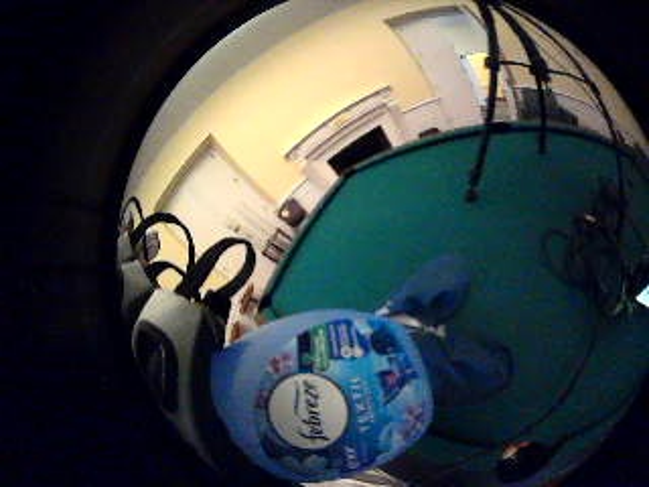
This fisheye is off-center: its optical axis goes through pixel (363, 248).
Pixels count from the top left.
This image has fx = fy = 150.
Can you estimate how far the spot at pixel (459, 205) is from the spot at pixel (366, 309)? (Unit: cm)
39.5 cm

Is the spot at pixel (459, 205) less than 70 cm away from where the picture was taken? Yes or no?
yes

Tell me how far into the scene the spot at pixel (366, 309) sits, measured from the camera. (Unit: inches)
15.0 in

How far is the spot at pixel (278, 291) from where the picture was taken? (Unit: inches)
29.5 in

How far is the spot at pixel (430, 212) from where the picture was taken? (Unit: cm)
45.0 cm

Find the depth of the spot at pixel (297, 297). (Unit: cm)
60.5 cm

